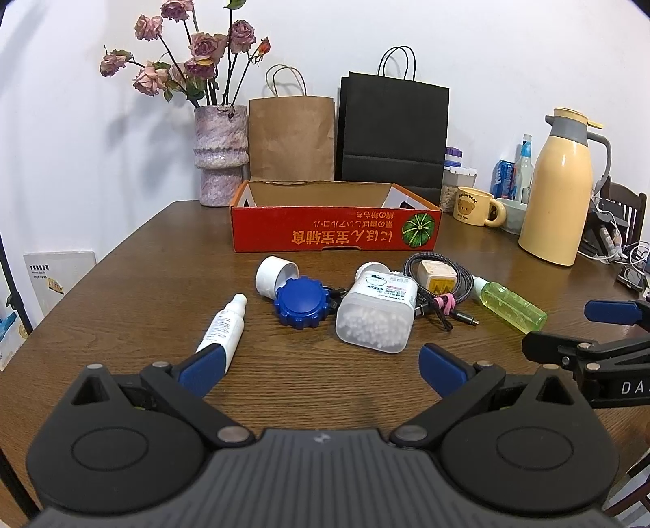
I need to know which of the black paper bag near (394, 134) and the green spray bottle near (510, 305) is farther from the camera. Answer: the black paper bag
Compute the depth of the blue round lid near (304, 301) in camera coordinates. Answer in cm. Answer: approximately 28.5 cm
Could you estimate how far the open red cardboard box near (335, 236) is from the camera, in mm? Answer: approximately 452 mm
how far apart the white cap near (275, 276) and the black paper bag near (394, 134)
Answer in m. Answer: approximately 0.511 m
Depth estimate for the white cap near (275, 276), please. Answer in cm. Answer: approximately 30.6 cm
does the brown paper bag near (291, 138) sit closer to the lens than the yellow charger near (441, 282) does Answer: no
